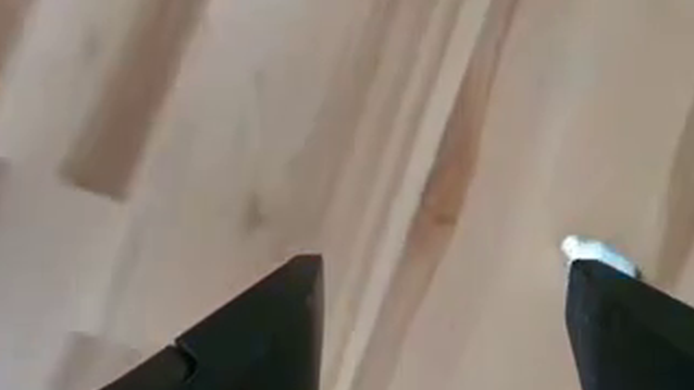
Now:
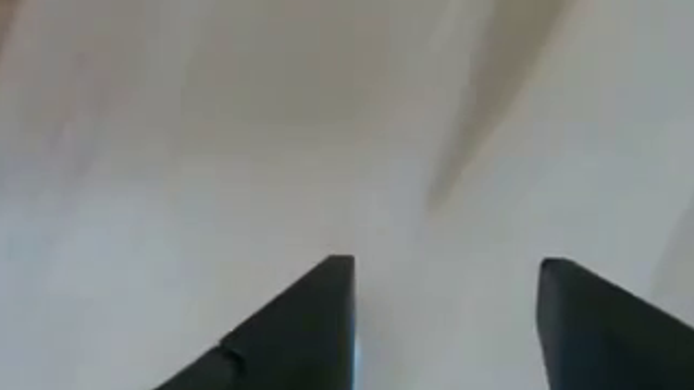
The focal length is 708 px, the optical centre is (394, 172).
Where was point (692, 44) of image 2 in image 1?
out of view
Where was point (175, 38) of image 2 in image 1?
[515, 251]
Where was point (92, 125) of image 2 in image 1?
[476, 297]
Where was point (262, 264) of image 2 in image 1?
[550, 379]
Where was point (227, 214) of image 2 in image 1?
[534, 348]
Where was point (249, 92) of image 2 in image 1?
[547, 279]
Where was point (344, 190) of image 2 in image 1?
hidden
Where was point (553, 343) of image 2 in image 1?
on the gripper
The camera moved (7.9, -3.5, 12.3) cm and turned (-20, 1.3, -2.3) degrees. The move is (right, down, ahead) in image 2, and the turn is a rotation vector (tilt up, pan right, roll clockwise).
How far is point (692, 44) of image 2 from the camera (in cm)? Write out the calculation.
Match in image 1: out of view, so can't triangulate
Depth ≈ 16.7 cm
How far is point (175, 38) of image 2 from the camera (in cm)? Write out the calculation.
Match in image 1: (515, 251)
Lens distortion: small
With the camera's turn undone = (515, 251) rotated by (20, -1.3, 2.3) degrees = (503, 5)
Shift in x = 503 − 175 = 328 px
Pixels from centre = 503 − 394 = 109 px
Depth = (focal length × move right − pixels from centre × move ahead) / shift = (708 × 7.9 − 109 × 12.3) / 328 = (5593.2 − 1340.7) / 328 = 4252.5 / 328 = 13.0 cm
